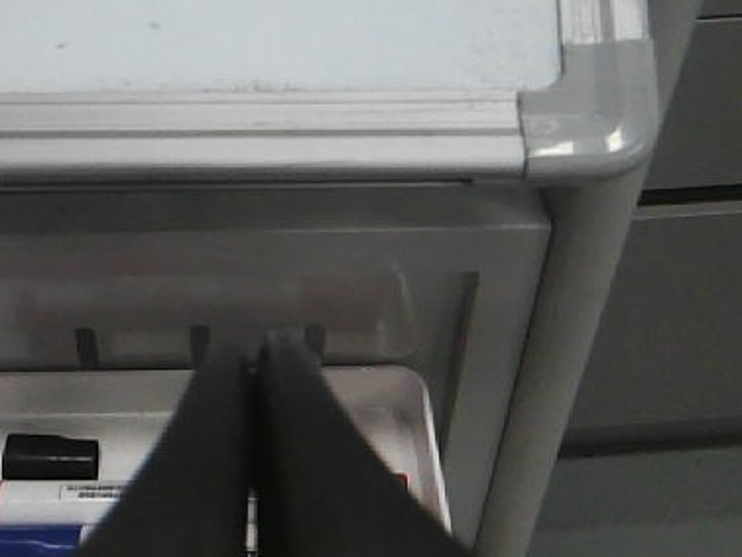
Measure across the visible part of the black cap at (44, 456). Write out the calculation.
Real span: about 3.2 cm
Edges: (2, 456), (99, 456)
Apparent span = 99 - 2 = 97 px
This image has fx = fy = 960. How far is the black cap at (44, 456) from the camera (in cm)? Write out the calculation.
Distance = focal length * real span / apparent span = 960 * 3.2 / 97 = 31.7 cm
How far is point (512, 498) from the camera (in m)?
0.370
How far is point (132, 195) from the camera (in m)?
0.266
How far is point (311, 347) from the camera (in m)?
0.341
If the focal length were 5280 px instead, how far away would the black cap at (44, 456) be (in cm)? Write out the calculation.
Distance = focal length * real span / apparent span = 5280 * 3.2 / 97 = 174.2 cm
